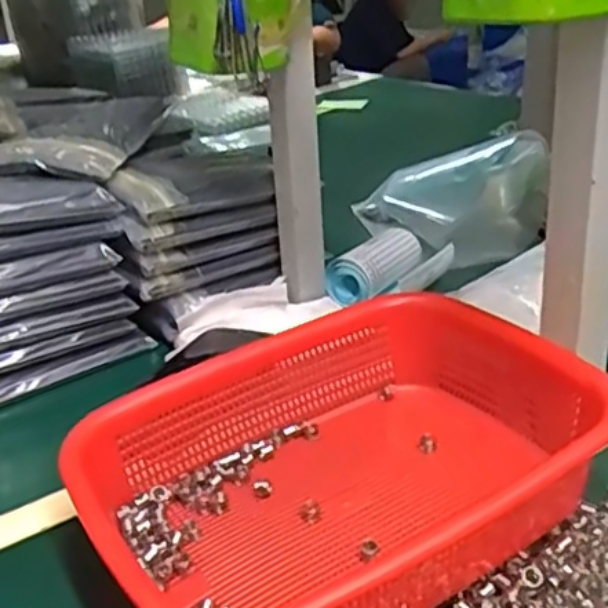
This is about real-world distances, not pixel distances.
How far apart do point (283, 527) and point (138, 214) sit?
0.31m

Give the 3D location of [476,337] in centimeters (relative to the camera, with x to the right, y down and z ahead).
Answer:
(11.6, 2.3, 54.0)

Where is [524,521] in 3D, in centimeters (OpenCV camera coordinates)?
(11.8, 11.8, 43.0)

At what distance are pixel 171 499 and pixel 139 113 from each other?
451mm

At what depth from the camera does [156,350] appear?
70.8cm

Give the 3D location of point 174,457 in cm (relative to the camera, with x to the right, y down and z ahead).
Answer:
(-8.4, 9.9, 50.5)

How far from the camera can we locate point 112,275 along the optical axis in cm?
67.7

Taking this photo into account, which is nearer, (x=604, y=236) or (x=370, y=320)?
(x=604, y=236)

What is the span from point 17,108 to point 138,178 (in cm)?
40.3

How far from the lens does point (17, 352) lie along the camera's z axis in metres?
0.65

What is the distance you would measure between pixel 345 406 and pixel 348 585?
0.780 ft

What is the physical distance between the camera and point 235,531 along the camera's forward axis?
465 mm

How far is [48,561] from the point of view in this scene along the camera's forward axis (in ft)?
1.54

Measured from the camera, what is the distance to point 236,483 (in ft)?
1.65

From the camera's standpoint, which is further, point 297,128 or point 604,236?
point 297,128

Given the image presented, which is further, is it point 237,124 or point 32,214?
point 237,124

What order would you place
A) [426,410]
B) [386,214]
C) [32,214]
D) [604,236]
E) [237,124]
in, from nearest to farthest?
[604,236]
[426,410]
[32,214]
[386,214]
[237,124]

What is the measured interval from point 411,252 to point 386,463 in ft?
1.06

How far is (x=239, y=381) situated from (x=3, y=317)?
233 mm

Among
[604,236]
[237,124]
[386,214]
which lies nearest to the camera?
[604,236]

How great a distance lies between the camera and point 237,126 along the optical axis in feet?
5.21

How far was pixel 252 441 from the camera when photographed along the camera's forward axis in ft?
1.76

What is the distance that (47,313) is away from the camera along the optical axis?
2.143 feet
